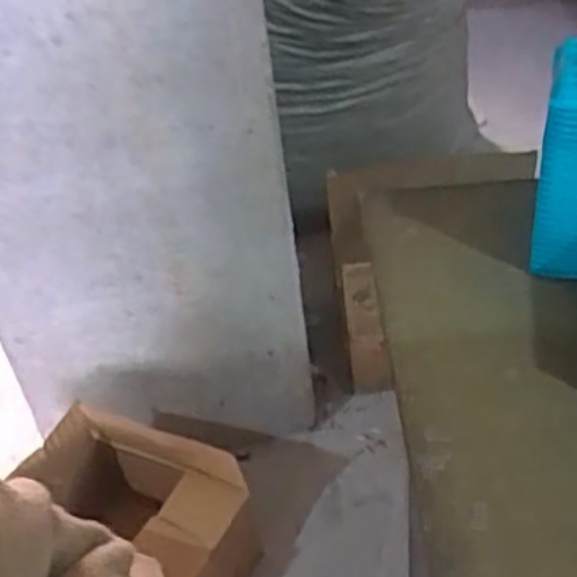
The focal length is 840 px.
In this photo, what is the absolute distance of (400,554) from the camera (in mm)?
1144

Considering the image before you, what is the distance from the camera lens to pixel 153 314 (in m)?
1.21

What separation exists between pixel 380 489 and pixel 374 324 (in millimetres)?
256

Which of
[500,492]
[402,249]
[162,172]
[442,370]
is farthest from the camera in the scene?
[162,172]

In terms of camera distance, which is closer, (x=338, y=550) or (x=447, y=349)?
(x=447, y=349)

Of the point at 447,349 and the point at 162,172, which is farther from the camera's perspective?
the point at 162,172

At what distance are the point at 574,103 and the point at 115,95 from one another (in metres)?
0.60

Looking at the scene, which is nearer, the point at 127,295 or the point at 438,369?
the point at 438,369

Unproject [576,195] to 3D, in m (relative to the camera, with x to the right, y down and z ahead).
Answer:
(0.189, -0.061, 0.546)

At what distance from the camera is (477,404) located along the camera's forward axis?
0.49 metres

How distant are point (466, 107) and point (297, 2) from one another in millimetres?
834

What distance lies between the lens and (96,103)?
3.216 feet

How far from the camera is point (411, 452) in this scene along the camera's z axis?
1.579 ft

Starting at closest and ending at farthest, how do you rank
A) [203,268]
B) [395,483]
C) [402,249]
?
[402,249] → [203,268] → [395,483]

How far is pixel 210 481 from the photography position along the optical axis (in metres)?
1.14

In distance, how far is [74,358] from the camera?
123.9 centimetres

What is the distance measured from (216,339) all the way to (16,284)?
28.1cm

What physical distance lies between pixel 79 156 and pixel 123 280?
0.648ft

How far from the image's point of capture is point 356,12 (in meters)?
1.32

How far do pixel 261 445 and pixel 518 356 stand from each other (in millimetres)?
884

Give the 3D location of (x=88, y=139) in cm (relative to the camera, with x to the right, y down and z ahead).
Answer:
(-22.8, -16.9, 100.9)

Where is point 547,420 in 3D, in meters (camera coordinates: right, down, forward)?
(0.155, 0.079, 0.489)

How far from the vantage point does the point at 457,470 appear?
0.46 metres
